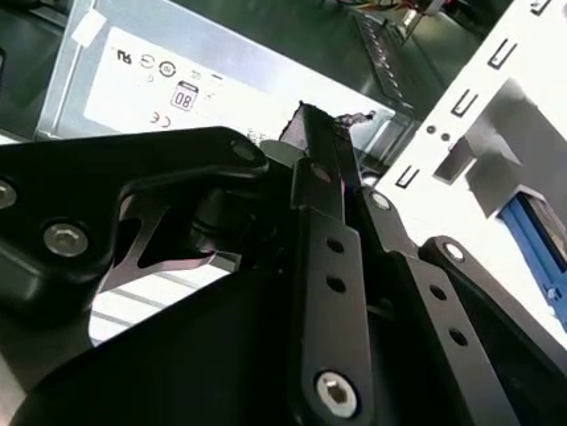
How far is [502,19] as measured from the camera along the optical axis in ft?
0.57

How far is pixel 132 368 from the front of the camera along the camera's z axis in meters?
0.07

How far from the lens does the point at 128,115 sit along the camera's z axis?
8.45 inches

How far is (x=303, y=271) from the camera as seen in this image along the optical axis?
0.270 ft

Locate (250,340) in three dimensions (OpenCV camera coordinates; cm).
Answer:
(-0.5, 1.8, 7.7)

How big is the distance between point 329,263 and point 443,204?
0.37 m

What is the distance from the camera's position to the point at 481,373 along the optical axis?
0.257 ft

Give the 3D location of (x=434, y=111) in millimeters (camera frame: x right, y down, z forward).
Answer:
(57, -38, 196)

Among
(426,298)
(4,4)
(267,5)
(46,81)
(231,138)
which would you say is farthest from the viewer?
(4,4)

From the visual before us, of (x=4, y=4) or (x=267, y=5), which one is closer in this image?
(x=267, y=5)

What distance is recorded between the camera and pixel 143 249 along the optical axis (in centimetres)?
10.2

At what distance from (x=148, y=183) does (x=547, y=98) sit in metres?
0.36

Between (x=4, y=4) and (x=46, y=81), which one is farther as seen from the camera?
(x=4, y=4)

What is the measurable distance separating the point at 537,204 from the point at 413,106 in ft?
0.64

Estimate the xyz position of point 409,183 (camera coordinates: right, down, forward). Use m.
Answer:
(0.052, -0.012, 0.217)

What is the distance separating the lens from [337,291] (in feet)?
0.27

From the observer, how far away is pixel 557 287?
1.044ft

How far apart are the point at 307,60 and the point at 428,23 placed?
0.10 m

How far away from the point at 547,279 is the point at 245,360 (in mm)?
306

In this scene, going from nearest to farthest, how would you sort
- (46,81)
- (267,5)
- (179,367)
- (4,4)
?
(179,367) < (267,5) < (46,81) < (4,4)

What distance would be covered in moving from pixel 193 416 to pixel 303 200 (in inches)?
2.04

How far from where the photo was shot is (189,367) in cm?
6.9

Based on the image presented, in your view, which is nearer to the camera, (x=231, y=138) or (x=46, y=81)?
(x=231, y=138)
